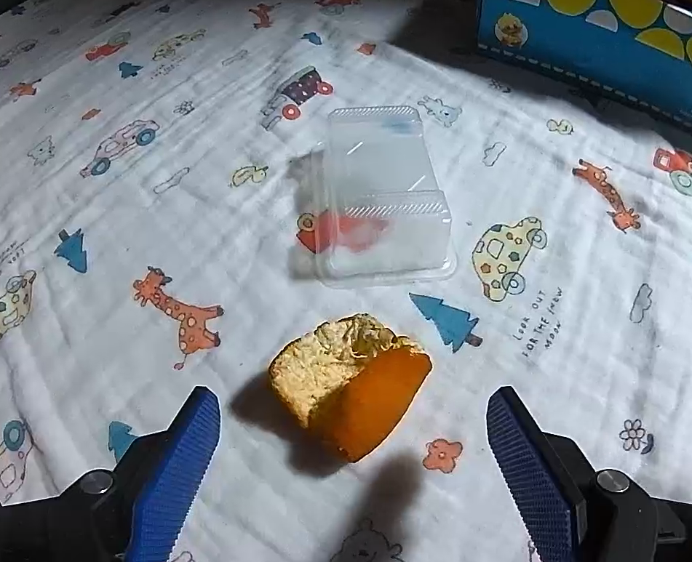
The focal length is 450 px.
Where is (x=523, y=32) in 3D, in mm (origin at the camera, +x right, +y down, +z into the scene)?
(116, -163, 245)

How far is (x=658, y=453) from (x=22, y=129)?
1.335ft

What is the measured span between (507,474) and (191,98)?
10.18 inches

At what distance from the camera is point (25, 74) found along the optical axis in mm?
295

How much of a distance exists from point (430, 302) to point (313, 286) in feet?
0.150

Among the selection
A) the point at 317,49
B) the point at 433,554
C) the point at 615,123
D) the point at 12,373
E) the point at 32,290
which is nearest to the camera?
the point at 433,554

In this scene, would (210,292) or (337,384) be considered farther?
(210,292)

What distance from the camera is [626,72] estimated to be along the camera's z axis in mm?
226

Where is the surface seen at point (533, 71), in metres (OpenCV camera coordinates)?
(0.128, -0.144, 0.265)

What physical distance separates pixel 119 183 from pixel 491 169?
19.2cm

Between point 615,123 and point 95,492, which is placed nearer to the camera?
point 95,492

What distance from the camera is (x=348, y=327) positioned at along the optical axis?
0.150m

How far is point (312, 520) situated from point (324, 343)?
0.059 m

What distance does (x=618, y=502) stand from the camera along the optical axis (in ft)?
0.210

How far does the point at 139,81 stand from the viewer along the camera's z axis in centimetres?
26.7

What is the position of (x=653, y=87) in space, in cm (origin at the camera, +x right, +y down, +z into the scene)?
(20.1, -12.7, 22.3)

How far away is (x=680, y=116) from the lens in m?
0.227

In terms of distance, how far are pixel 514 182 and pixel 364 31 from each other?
17.3 cm

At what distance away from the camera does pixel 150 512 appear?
70 millimetres

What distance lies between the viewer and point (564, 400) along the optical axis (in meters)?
0.147

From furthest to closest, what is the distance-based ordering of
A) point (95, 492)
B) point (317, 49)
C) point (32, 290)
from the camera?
point (317, 49), point (32, 290), point (95, 492)

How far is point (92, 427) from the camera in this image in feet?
0.468

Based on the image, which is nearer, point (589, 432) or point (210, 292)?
point (589, 432)
